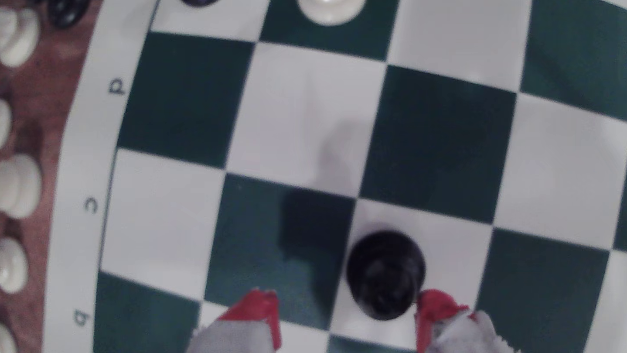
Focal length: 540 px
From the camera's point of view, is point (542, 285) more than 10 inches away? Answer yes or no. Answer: no
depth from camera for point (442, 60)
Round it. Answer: About 6 inches.
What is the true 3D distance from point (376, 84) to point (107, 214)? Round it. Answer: 4 inches or so.
